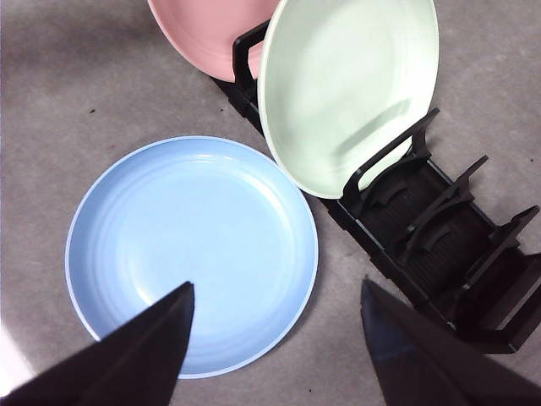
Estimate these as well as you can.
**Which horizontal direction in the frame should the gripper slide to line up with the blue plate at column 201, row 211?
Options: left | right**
left

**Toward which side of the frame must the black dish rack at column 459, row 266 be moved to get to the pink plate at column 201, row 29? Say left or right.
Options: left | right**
left

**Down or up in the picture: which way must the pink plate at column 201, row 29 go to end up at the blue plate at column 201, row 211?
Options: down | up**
down

